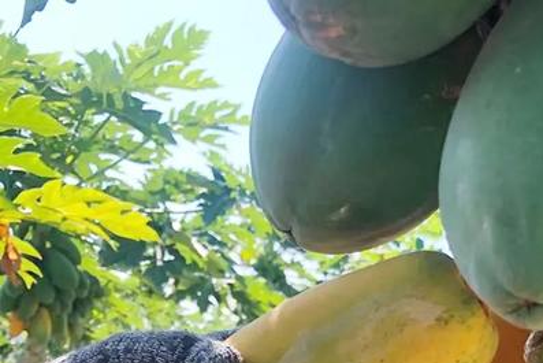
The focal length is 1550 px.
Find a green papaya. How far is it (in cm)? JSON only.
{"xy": [352, 144], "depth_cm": 96.2}
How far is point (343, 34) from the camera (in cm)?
85.0
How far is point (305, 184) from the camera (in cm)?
97.8
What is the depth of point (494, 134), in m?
0.82
